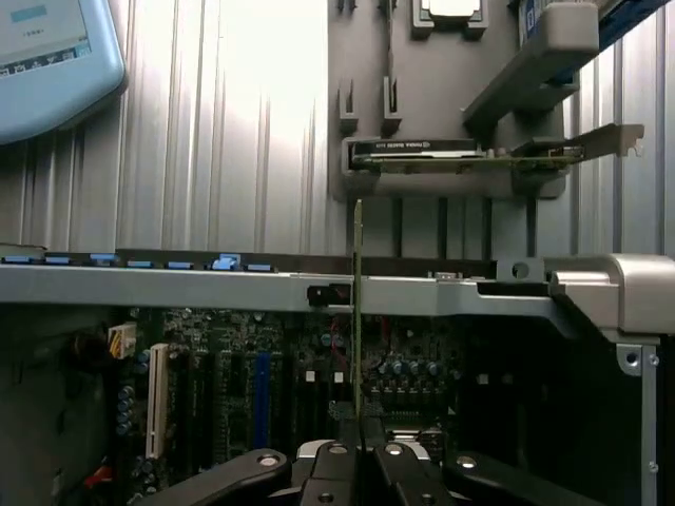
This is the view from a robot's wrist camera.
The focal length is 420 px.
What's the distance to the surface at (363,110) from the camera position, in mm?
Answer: 352 mm
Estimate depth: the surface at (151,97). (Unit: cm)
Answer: 35.7 cm
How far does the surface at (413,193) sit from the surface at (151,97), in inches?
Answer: 9.6 in
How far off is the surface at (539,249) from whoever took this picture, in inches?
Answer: 14.5 in
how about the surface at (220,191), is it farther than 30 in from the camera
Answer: Nope
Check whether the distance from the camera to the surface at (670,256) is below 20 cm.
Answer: Nope
